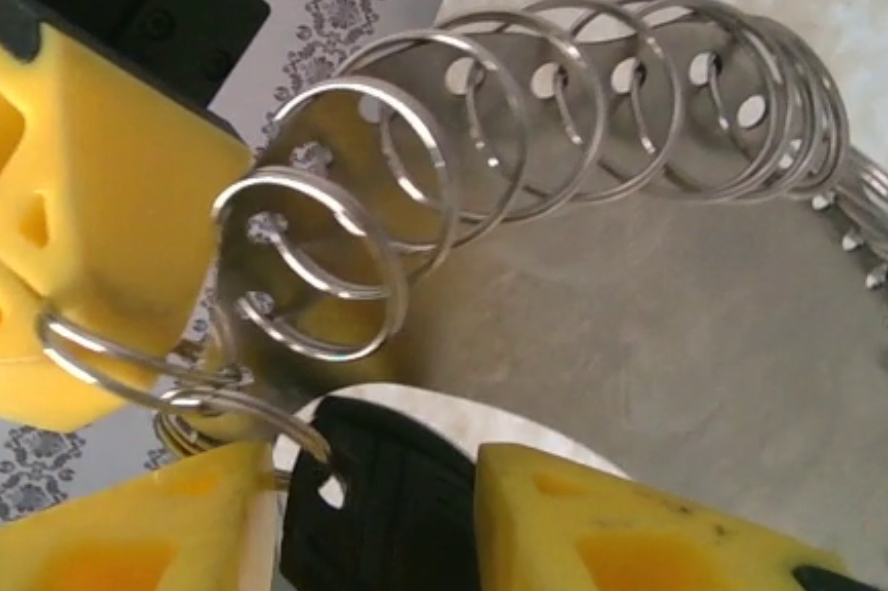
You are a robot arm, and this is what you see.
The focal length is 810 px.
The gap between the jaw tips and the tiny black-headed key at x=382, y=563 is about 9 mm.
